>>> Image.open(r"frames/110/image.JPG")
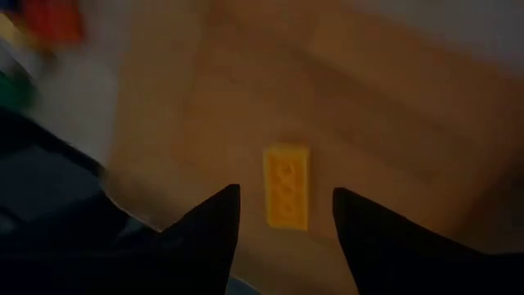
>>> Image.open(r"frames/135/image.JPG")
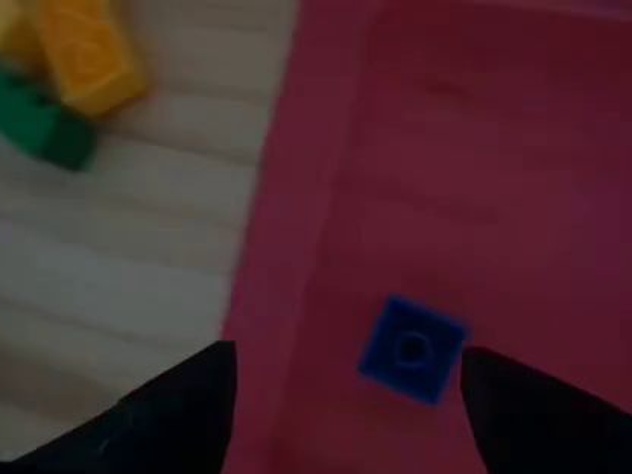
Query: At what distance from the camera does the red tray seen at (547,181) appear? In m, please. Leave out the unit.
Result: 0.201
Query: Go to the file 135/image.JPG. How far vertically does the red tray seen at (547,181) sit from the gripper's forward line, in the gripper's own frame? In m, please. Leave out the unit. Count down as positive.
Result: -0.021
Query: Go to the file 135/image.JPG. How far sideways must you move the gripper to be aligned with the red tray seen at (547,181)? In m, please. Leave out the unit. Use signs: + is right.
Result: 0.086
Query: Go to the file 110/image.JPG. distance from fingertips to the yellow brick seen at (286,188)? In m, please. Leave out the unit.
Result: 0.096
